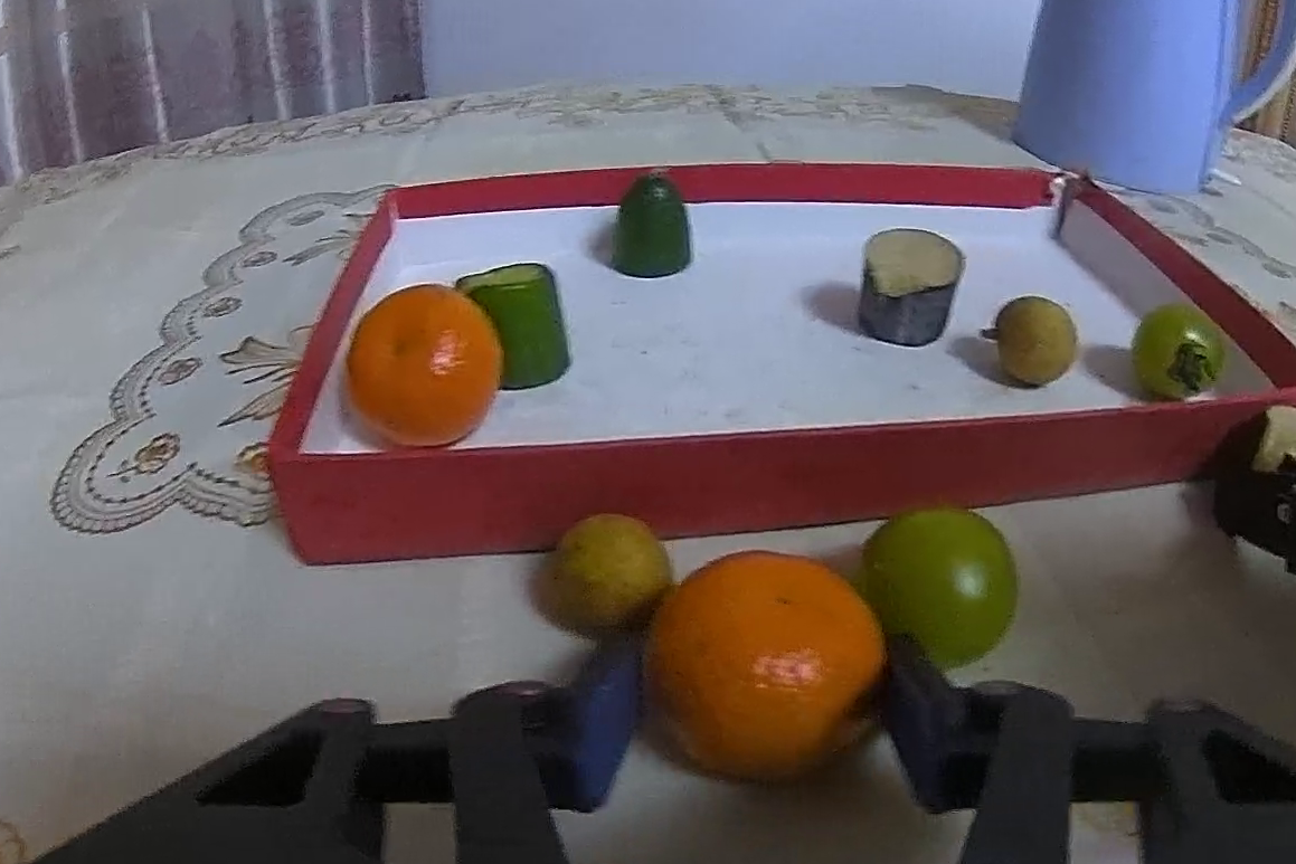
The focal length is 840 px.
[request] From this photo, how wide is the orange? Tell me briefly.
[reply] Just about 1.5 in.
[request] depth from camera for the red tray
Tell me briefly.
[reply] About 7.5 in from the camera.
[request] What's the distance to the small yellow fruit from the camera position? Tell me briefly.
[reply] 6.5 in from the camera.
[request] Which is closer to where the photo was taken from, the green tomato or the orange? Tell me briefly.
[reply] Looks like the orange.
